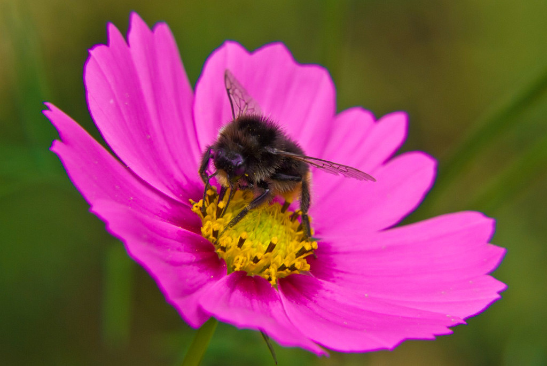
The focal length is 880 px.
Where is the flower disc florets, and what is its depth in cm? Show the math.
Position in the image: (255, 236)
Opposite edges: (190, 201), (309, 265)
Apparent size = √((309 − 190)² + (265 − 201)²) = 135 px
Real size ≈ 1.6 cm
Depth = focal length × real size ÷ apparent size = 880 × 1.6 ÷ 135 = 10.4 cm
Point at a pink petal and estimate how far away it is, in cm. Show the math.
Position in the image: (420, 264)
Opposite edges: (312, 262), (497, 264)
Apparent size = √((497 − 312)² + (264 − 262)²) = 185 px
Real size ≈ 2.3 cm
Depth = focal length × real size ÷ apparent size = 880 × 2.3 ÷ 185 = 10.9 cm
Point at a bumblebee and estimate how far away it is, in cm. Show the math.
Position in the image: (261, 160)
Opposite edges: (220, 130), (309, 194)
Apparent size = √((309 − 220)² + (194 − 130)²) = 110 px
Real size ≈ 1.3 cm
Depth = focal length × real size ÷ apparent size = 880 × 1.3 ÷ 110 = 10.4 cm
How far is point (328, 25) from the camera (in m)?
0.121
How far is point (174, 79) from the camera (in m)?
0.115
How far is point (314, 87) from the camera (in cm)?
12.9
